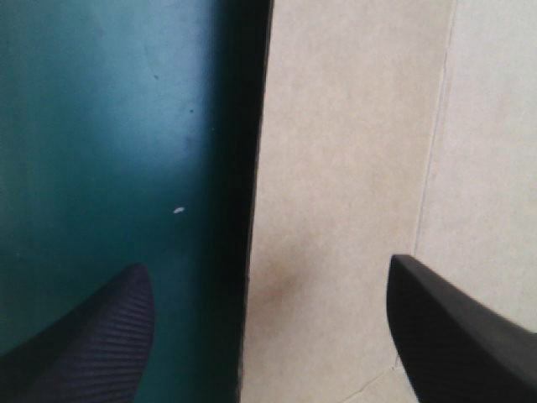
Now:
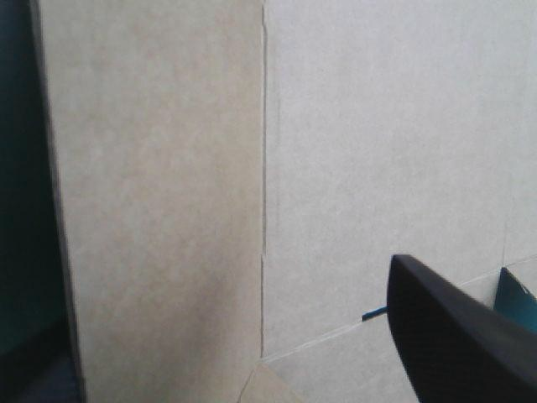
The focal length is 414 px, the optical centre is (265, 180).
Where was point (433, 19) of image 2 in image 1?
out of view
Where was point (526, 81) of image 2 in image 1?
out of view
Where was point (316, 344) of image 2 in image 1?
hidden
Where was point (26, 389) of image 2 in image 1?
on the gripper
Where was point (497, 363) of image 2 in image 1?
on the gripper
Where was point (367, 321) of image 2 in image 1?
hidden
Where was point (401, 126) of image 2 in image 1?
out of view
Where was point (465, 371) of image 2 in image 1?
on the gripper
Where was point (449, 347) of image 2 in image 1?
on the gripper
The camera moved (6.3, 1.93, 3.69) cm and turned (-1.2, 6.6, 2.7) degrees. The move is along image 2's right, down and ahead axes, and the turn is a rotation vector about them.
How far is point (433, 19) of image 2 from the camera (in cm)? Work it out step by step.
Match in image 1: out of view, so can't triangulate
Depth: about 20.7 cm
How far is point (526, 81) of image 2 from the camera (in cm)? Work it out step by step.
Match in image 1: out of view, so can't triangulate
Depth: about 26.0 cm
